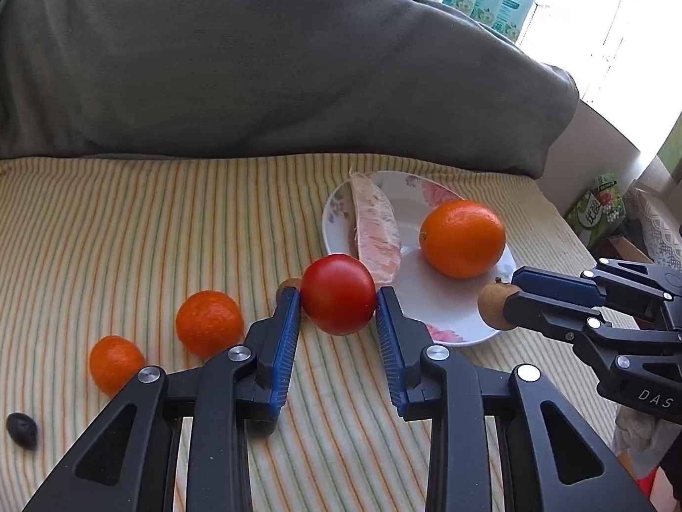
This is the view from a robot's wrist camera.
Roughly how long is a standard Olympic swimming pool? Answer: An Olympic swimming pool is 50 metres long.
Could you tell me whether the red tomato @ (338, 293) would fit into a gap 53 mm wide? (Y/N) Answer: Y.
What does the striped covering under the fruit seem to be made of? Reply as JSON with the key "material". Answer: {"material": "fabric"}
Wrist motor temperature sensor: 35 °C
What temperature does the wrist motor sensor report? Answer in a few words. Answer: 35 °C
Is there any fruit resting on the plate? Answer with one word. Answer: Yes
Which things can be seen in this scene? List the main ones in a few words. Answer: Tomato, orange fruits, plate, striped cloth, grey cushion, grippers
